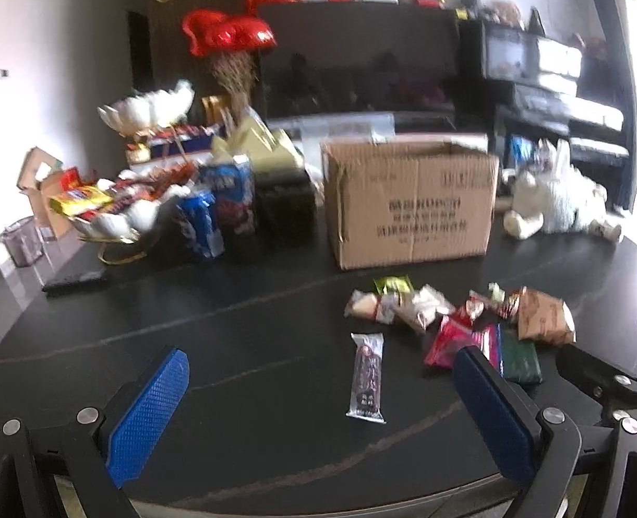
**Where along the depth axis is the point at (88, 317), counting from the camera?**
37.4 cm

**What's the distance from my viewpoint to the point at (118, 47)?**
243.3 cm

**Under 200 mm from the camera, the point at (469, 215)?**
no

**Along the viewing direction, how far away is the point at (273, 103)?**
162.4 cm

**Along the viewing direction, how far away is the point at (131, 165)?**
142.7 cm

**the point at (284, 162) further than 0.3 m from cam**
yes

